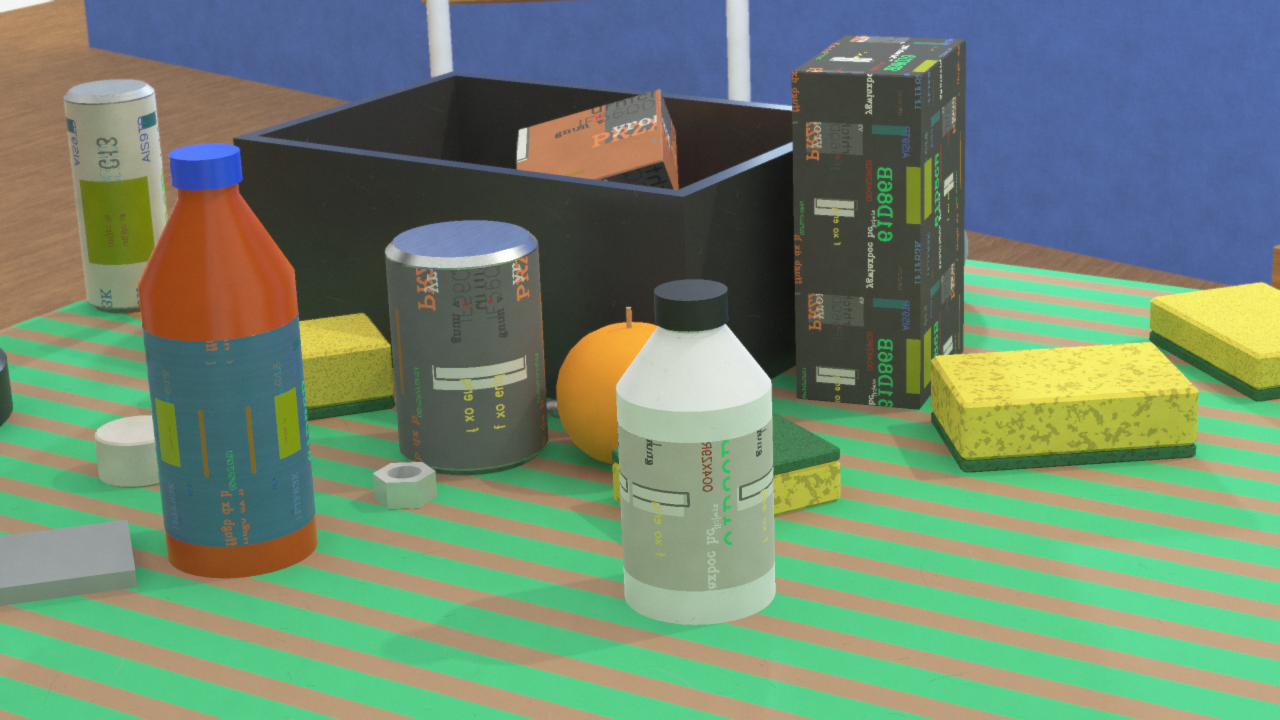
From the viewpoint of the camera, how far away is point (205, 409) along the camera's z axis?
3.257ft

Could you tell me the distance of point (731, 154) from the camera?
4.421ft

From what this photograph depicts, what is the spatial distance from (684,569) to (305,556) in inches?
7.44

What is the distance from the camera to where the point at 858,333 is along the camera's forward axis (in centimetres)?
118.8

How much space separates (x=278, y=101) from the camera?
5.534 meters

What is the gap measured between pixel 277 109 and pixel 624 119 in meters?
4.252

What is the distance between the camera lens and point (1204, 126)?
3.817m

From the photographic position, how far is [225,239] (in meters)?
0.984

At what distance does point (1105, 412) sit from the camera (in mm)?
1100

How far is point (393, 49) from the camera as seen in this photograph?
209.95 inches

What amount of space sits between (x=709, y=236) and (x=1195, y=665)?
368mm

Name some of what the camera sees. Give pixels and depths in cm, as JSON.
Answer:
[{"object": "bottle", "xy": [696, 466], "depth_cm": 93.3}]

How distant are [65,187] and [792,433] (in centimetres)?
393.7

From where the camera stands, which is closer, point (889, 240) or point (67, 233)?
point (889, 240)

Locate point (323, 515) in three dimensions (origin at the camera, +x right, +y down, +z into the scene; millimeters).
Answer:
(-148, 73, 1083)

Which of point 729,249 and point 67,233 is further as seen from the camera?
point 67,233

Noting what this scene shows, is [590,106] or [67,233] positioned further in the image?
[67,233]

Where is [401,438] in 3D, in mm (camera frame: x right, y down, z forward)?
(-117, 39, 1139)
